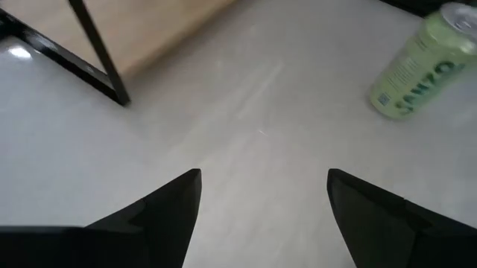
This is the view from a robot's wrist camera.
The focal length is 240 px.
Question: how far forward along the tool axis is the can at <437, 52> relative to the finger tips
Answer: Around 14.5 centimeters.

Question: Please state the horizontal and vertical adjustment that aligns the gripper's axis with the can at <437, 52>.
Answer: Right by 17.7 centimeters / up by 5.3 centimeters.

